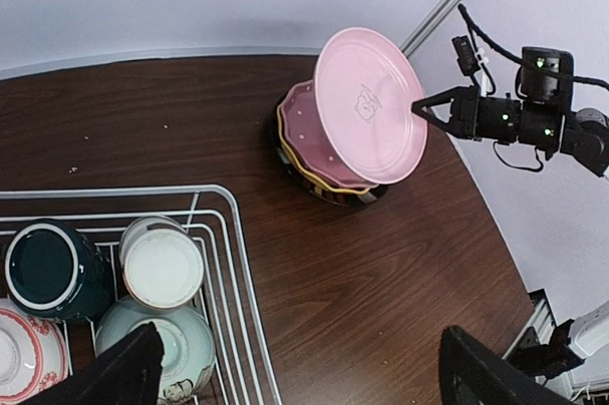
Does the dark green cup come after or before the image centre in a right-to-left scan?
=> after
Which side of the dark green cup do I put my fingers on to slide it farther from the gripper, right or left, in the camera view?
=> right
